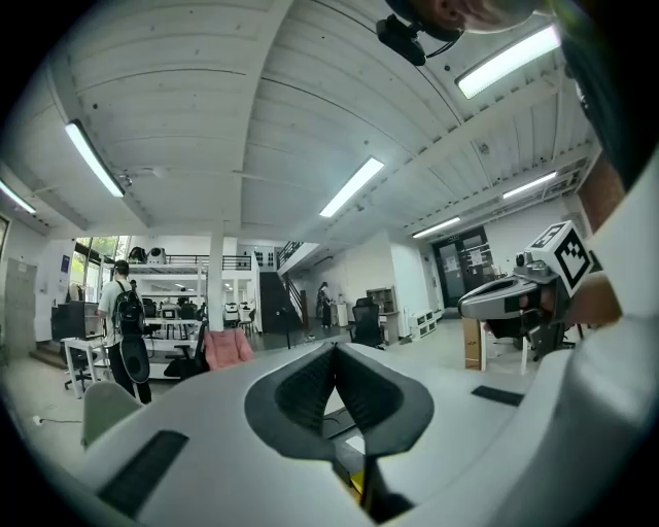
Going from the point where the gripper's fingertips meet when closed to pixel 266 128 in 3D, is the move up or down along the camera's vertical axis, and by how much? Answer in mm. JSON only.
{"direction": "up", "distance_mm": 1445}

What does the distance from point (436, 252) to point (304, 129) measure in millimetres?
5499

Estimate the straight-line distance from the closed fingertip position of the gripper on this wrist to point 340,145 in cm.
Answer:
204.5

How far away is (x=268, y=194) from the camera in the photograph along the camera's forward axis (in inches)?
87.80

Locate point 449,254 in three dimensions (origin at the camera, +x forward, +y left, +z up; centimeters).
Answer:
(458.0, -397.0, 35.0)

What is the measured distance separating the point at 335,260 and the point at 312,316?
213.3cm

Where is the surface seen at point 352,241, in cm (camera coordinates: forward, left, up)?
(429.5, -56.0, 66.1)

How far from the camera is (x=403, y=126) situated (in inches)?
50.65

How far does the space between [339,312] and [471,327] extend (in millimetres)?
3695

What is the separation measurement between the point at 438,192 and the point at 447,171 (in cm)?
60.5

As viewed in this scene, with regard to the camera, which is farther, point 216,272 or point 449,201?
point 449,201

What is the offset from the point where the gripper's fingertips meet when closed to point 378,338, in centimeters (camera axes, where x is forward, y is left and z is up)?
(249.1, -81.6, -126.8)

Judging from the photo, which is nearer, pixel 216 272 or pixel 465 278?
pixel 216 272

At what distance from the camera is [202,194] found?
1.87 metres

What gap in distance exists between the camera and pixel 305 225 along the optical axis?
346.4cm

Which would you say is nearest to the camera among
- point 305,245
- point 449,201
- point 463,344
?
point 463,344

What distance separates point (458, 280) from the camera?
432.2cm

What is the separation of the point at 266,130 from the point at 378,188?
184.3cm

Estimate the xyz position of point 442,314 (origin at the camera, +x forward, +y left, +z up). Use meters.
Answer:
(4.505, -3.695, -1.673)

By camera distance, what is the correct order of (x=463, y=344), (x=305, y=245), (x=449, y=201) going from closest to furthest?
(x=463, y=344), (x=449, y=201), (x=305, y=245)

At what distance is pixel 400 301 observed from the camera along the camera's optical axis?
3.48 meters

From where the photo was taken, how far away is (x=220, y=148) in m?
1.28

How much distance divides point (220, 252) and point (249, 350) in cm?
186.2

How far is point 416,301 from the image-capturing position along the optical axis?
150.13 inches

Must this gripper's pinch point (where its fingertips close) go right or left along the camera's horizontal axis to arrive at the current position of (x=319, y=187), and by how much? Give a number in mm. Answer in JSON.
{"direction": "left", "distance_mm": 208}

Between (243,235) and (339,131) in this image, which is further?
(243,235)

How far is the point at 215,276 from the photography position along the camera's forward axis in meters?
2.45
